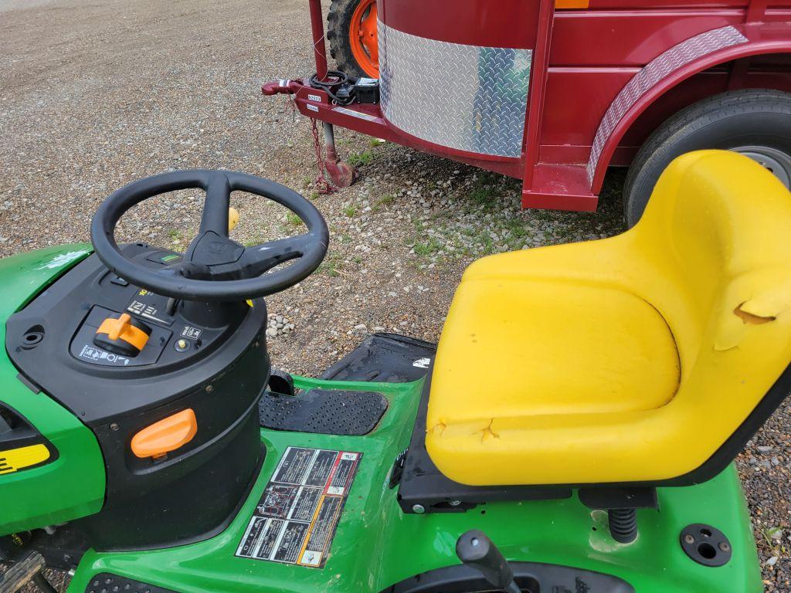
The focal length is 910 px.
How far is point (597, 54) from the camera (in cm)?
222.9
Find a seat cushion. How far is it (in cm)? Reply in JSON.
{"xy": [550, 351], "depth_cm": 135.3}
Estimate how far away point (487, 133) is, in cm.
242.1
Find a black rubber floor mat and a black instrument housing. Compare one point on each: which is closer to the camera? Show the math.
Black rubber floor mat: at (324, 411), depth ≈ 176.6 cm
Black instrument housing: at (153, 397), depth ≈ 130.5 cm
Comparison: 130.5 < 176.6
Closer to the camera: black instrument housing
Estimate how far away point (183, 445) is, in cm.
136.4
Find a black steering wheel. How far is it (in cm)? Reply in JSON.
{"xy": [212, 240], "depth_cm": 137.9}
